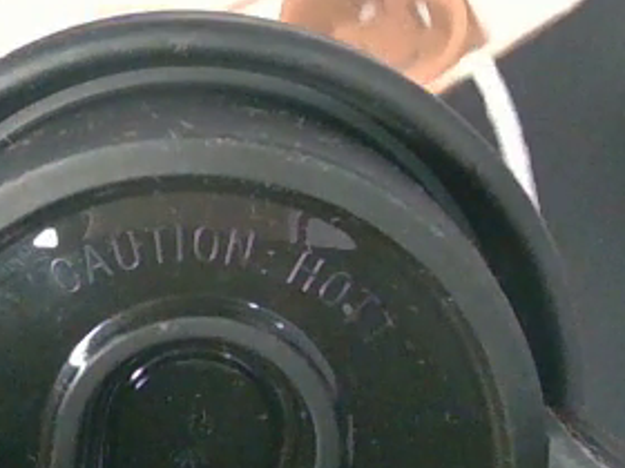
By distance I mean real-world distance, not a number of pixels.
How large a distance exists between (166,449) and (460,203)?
42mm

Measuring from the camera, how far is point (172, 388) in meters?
0.086

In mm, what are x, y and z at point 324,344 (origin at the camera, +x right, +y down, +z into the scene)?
(1, 11, 88)

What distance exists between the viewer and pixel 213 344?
0.276ft

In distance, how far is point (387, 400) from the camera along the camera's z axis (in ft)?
0.299

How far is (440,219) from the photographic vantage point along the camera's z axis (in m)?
0.087

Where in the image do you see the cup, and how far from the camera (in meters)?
(188, 435), 0.088 meters

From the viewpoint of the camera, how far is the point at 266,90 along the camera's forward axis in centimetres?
9.3

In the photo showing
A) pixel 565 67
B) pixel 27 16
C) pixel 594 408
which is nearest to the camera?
pixel 27 16

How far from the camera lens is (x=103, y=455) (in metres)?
0.087

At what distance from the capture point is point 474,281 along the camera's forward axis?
0.284 ft

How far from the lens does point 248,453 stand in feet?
0.295

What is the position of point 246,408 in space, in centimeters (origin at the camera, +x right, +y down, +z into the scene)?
(-0.7, 1.7, 8.8)

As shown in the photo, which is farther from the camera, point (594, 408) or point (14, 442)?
point (594, 408)

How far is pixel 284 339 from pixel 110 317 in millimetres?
17

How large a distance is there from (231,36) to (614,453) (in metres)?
0.053

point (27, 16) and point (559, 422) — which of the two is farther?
point (27, 16)
